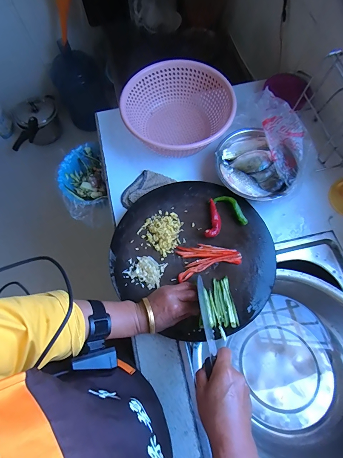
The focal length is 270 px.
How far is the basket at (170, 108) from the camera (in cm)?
65.4
